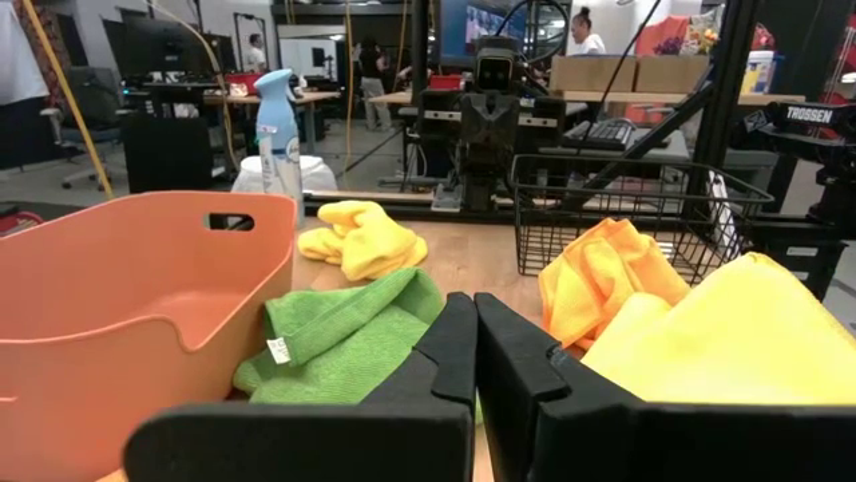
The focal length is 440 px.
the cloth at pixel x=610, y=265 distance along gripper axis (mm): 275
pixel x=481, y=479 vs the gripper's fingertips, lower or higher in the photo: lower
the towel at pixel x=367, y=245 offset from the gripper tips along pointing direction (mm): 394
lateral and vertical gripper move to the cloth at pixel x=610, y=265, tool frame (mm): right by 155 / down by 99
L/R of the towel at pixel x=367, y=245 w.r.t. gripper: left
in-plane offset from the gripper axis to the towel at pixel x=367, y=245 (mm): left by 89 / down by 123
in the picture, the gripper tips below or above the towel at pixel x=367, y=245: below
